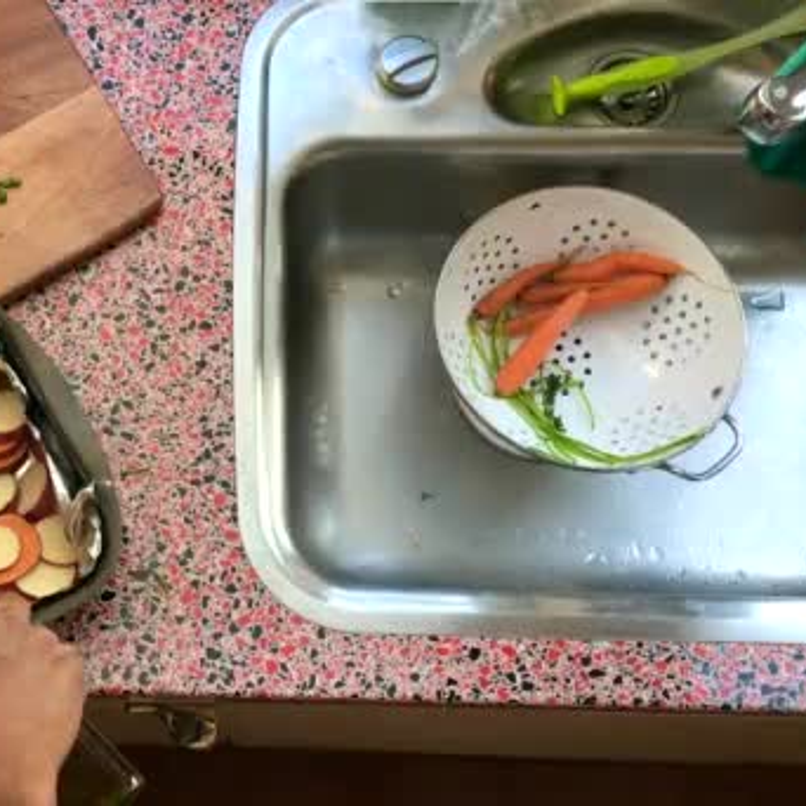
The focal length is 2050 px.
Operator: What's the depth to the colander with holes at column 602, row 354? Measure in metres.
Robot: Estimated at 1.486 m.
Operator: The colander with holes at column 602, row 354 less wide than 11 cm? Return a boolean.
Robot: false
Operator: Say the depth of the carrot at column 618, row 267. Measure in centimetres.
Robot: It's roughly 145.4 cm from the lens.
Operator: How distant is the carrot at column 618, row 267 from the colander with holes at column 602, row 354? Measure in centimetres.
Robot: They're about 6.9 cm apart.
